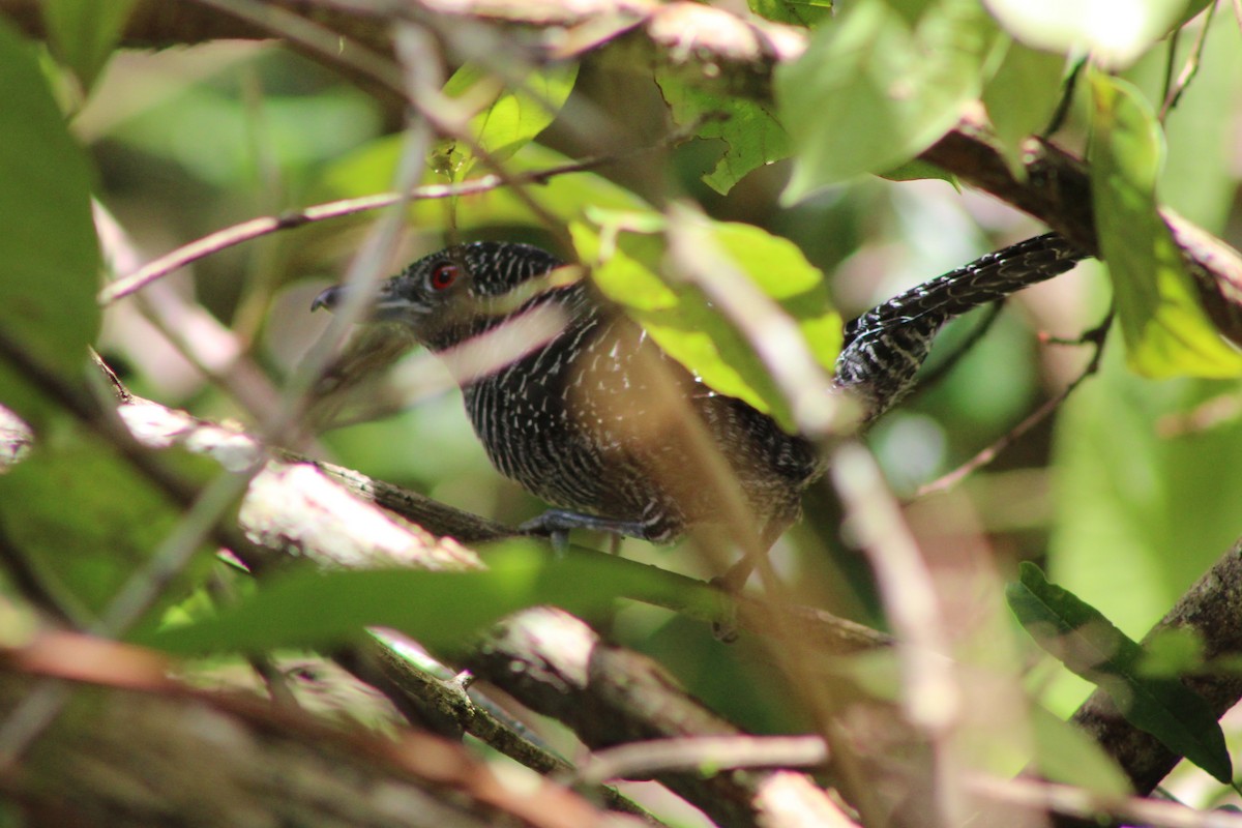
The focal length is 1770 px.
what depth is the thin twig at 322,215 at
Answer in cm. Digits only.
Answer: 32.4
